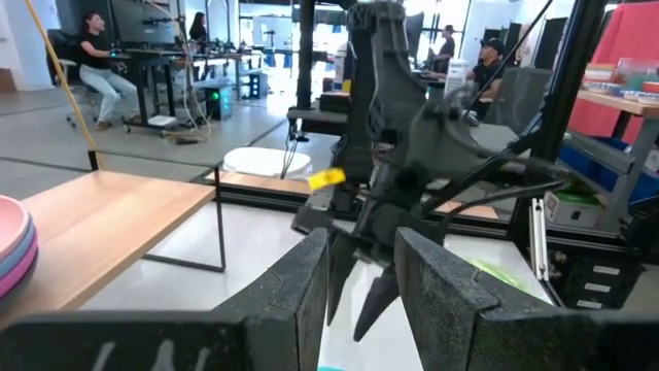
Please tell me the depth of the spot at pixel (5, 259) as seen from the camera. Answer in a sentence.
The spot at pixel (5, 259) sits about 0.226 meters away.
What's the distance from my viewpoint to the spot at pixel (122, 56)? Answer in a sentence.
That's 3.400 meters.
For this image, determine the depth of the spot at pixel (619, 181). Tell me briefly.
Approximately 2.002 meters.
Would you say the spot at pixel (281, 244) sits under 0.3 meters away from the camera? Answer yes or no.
No.
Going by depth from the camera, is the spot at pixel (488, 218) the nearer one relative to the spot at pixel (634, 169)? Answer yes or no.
Yes.
